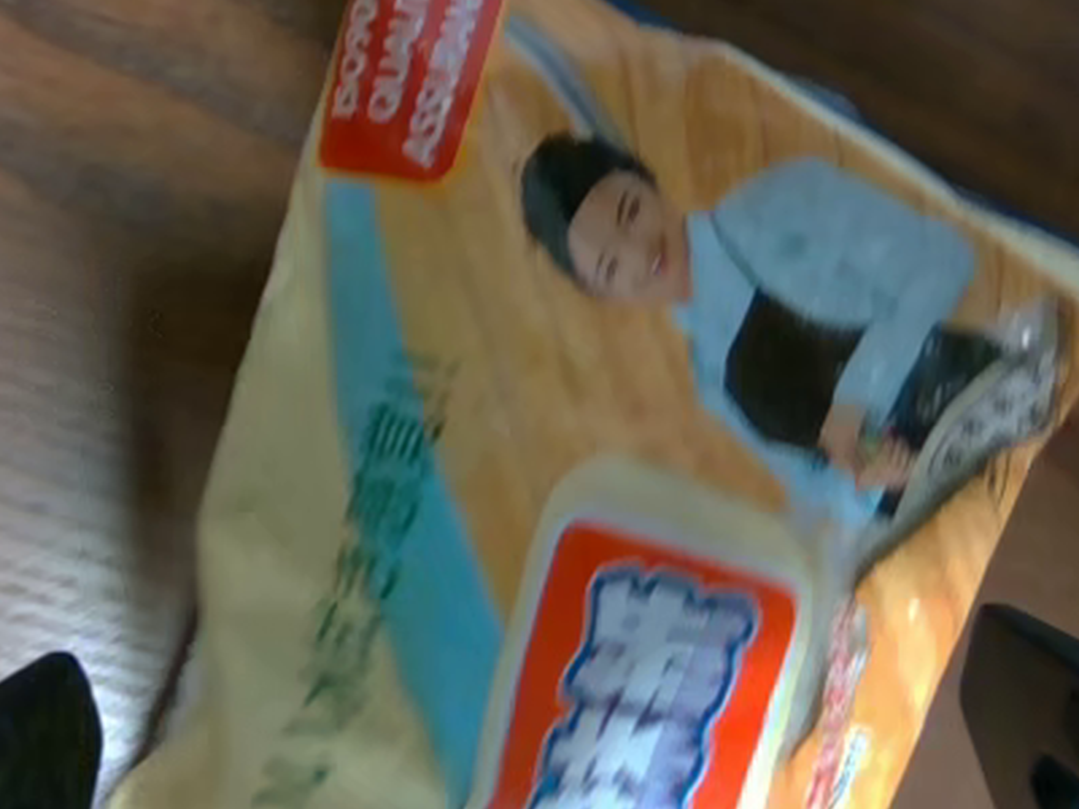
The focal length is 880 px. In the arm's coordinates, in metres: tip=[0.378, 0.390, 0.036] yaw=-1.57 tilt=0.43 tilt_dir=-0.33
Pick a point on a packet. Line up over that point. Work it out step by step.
Packet: at (646, 451)
Where the gripper would land: (500, 710)
Offset right in the image ≈ 0.017 m
Offset up in the image ≈ 0.028 m
Image right, in the arm's axes = (cos(yaw), sin(yaw)) = (cos(-1.57), sin(-1.57)) = (0.001, -1.000)
Image up, in the arm's axes = (-sin(yaw), cos(yaw)) = (1.000, 0.001)
Move = offset right × image right + offset up × image up = 0.017 × (0.001, -1.000) + 0.028 × (1.000, 0.001) = (0.028, -0.017) m
Target = tip + move = (0.378, 0.390) + (0.028, -0.017) = (0.406, 0.373) m
Distance to move = √(0.028² + (-0.017)²) = 0.033 m
Lined up already (within 0.02 m)? 0.033 ≥ 0.02, so no
